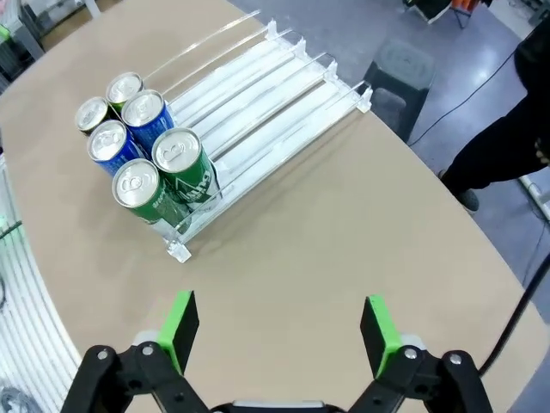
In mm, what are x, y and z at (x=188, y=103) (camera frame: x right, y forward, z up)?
(-140, 473, 184)

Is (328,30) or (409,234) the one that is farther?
(328,30)

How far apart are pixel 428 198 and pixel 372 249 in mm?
122

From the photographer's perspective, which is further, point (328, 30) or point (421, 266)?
point (328, 30)

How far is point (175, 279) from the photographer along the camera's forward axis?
39.7 cm

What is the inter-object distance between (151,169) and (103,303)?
0.766 feet

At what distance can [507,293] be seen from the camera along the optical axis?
0.376 metres

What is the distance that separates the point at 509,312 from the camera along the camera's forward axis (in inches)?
14.44

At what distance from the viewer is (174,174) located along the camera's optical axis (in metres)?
0.295

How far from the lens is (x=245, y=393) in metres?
0.351

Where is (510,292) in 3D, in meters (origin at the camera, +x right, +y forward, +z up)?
(0.375, 0.376, -0.122)

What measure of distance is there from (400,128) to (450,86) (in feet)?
2.336

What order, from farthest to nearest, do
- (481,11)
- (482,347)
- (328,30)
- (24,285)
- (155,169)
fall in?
(481,11) → (328,30) → (24,285) → (482,347) → (155,169)

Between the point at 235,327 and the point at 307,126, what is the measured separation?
0.307m

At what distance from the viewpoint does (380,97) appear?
4.657ft

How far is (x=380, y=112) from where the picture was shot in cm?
142.3

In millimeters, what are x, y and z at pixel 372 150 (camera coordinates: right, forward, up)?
(150, 447, 99)

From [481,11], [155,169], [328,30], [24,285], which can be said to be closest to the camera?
[155,169]

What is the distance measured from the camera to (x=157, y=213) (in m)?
0.315

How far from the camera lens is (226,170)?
17.19 inches

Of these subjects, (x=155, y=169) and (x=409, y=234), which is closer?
(x=155, y=169)

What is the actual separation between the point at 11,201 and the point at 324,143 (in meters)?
0.761

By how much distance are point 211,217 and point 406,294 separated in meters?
0.285
